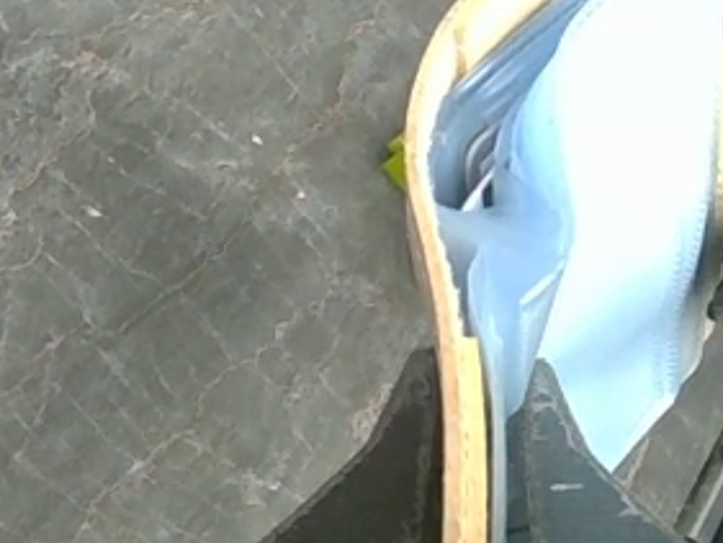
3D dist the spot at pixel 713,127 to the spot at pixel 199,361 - 20.5 cm
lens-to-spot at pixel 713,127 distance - 16.6 cm
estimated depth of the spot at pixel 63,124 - 34.4 cm
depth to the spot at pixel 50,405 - 30.5 cm
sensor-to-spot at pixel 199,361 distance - 33.8 cm
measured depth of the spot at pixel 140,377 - 32.4 cm
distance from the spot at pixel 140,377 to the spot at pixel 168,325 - 2.0 cm
